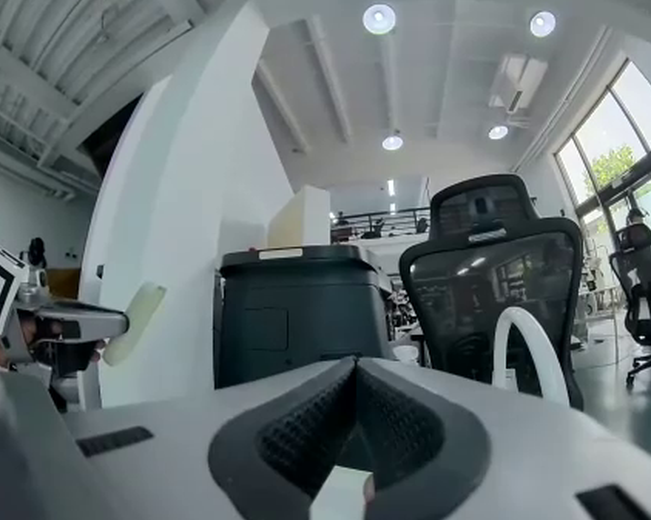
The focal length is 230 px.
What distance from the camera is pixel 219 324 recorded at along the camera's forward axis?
841mm

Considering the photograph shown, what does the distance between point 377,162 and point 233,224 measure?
543.9 cm

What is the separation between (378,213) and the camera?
6.441 meters

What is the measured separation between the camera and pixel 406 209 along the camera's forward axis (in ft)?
20.738

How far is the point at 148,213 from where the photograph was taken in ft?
1.611

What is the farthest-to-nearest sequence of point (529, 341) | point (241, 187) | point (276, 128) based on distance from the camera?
point (276, 128)
point (241, 187)
point (529, 341)

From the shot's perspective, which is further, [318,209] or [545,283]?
[318,209]

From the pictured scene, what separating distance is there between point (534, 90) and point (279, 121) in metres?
6.698

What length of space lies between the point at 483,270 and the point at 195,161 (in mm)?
873

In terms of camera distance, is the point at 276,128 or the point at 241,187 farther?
the point at 276,128

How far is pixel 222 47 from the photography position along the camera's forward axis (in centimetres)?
66.6

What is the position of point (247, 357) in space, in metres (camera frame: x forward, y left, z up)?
(0.690, 0.242, -0.299)

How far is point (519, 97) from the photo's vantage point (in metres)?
3.114

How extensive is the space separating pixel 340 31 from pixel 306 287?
565.3cm

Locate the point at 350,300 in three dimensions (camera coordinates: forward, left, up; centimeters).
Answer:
(68.0, -7.4, -11.9)

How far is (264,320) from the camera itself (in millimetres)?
696

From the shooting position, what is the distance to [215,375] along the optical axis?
2.360 ft

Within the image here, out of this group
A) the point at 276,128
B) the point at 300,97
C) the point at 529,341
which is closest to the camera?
the point at 529,341

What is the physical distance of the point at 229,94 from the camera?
0.745m

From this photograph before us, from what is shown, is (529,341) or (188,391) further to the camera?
(188,391)

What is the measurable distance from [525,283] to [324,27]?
18.945ft

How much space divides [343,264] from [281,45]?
5871 millimetres

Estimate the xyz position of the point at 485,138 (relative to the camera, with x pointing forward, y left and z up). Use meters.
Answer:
(5.383, -4.660, 3.592)
